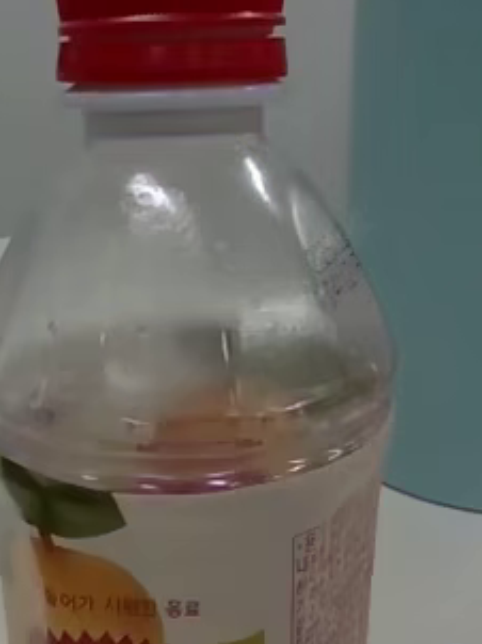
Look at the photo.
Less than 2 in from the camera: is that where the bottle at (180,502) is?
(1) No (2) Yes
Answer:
1
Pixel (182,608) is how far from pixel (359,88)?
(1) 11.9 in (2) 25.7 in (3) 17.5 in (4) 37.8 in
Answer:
1
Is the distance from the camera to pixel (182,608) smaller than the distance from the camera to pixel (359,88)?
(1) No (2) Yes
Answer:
2
